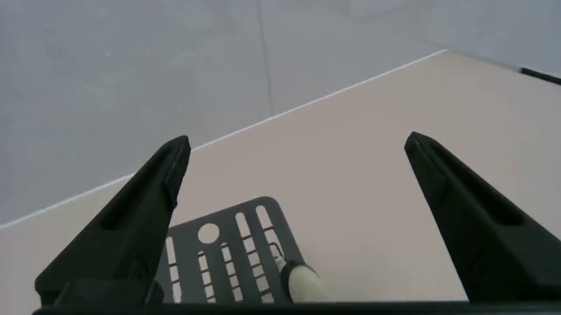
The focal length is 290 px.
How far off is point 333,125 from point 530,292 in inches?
24.04

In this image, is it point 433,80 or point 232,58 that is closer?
point 232,58

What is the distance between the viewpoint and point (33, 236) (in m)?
0.495

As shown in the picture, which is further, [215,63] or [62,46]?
[215,63]

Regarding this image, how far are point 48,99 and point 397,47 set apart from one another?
80.8cm

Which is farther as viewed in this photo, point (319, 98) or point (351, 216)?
point (319, 98)

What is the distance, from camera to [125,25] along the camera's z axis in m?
0.439

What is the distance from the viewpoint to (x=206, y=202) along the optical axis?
521mm

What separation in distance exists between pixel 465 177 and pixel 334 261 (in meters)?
0.347

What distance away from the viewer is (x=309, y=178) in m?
0.539

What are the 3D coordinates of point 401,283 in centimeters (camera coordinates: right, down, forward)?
(16.5, 16.1, 37.6)

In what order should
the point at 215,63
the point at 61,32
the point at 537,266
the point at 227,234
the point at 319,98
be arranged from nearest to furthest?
the point at 537,266 → the point at 227,234 → the point at 61,32 → the point at 215,63 → the point at 319,98

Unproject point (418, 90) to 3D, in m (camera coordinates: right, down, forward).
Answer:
(0.363, -0.186, 0.724)

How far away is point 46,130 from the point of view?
1.512ft

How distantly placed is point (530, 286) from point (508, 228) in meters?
0.016

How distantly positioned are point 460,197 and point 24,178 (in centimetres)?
62.6

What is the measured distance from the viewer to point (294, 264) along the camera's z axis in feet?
0.647

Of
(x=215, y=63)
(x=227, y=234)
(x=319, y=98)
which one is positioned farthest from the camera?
(x=319, y=98)

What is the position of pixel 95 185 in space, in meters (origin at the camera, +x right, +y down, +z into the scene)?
(-0.352, 0.043, 0.553)

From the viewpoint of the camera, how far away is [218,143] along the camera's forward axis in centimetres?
65.1

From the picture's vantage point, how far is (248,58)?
22.69 inches

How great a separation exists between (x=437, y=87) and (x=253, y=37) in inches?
19.39

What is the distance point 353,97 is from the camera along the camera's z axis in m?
0.742
